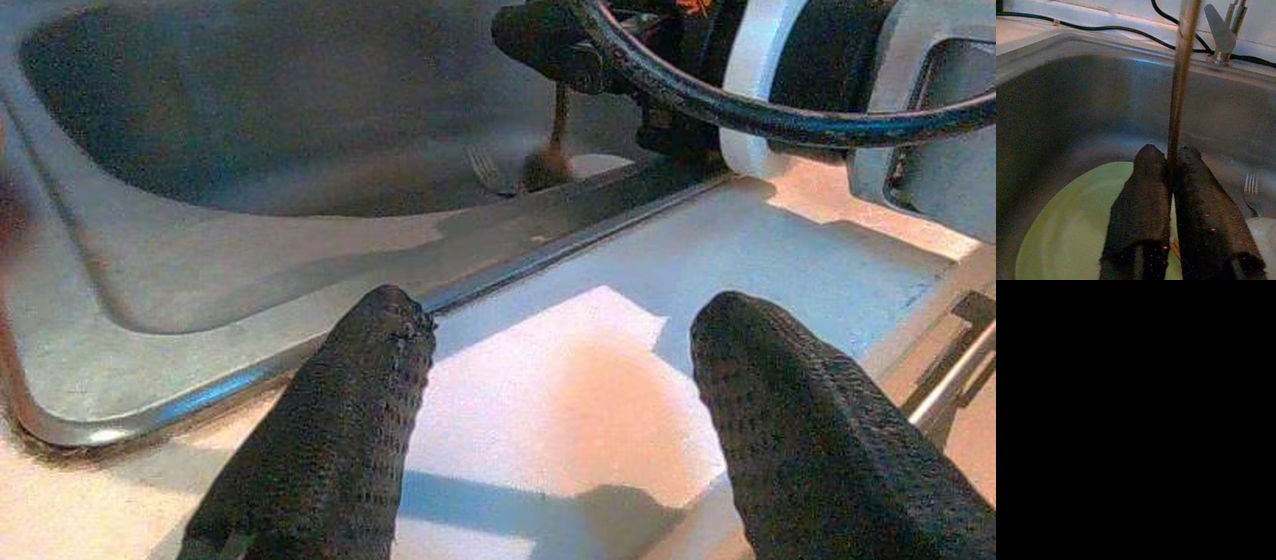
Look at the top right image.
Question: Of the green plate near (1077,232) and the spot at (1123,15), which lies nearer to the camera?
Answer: The green plate near (1077,232)

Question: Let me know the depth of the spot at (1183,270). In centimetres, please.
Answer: 7 cm

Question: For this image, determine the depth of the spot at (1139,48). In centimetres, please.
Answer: 38 cm

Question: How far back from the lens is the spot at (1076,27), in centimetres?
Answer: 43 cm

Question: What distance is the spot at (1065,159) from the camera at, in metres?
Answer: 0.36 m

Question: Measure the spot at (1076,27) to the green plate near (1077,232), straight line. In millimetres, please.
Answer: 355 mm

